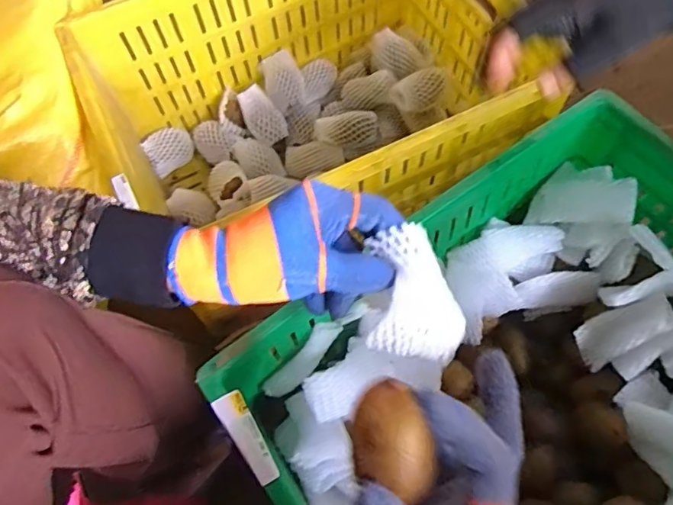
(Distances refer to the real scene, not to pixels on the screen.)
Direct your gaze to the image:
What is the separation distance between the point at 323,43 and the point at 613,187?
0.47m

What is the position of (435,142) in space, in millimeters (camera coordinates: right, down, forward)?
(102, -113, 548)

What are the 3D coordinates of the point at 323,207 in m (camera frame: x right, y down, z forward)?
(-0.007, -0.027, 0.314)

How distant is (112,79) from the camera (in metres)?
0.69

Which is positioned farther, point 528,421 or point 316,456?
point 528,421

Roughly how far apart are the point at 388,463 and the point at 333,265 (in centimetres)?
11.4

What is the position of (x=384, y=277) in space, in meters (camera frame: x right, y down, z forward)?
(0.029, 0.015, 0.322)

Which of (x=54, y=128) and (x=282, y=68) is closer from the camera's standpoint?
(x=54, y=128)

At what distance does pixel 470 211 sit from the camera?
54.3 cm

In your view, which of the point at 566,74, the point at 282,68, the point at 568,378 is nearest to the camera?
the point at 566,74

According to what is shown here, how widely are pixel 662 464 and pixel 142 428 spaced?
1.488 ft

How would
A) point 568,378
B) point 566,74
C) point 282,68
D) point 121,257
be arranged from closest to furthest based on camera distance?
point 121,257, point 566,74, point 568,378, point 282,68

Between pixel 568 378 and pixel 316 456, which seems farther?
pixel 568 378

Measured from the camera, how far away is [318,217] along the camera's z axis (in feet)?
1.03

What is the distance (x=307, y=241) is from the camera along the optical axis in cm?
30.7

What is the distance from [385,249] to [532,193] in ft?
1.20

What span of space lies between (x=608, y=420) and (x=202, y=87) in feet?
2.15

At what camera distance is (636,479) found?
0.49 metres

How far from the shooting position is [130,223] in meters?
0.31

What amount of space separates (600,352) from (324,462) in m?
0.30

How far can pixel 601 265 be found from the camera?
566mm

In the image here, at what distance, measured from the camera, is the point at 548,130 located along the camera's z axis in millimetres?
521

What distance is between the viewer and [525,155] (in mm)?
518
